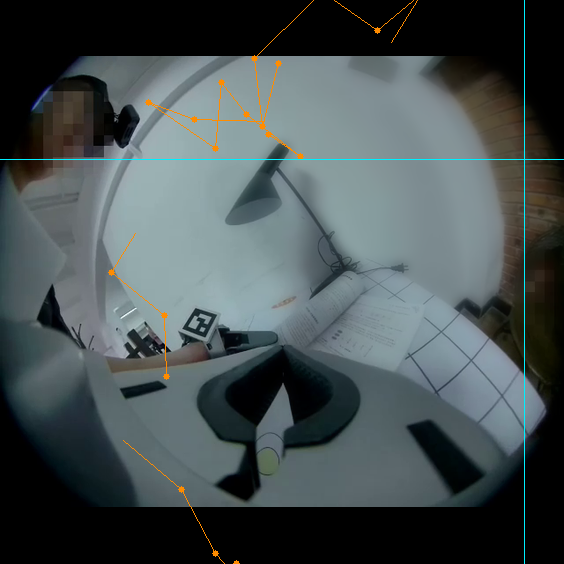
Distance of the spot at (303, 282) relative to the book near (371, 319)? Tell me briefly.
About 13.5 inches.
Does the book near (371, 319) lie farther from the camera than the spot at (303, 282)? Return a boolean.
False
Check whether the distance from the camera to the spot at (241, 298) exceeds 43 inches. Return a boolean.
False
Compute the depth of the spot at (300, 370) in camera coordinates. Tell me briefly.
About 2.9 inches from the camera.
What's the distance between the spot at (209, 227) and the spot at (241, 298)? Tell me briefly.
My estimate is 14.5 inches.
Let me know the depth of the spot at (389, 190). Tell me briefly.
The camera is 15.0 inches from the spot at (389, 190).
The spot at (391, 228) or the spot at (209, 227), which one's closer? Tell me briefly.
I'd say the spot at (391, 228).
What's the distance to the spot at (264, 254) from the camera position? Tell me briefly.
Roughly 21.4 inches from the viewpoint.
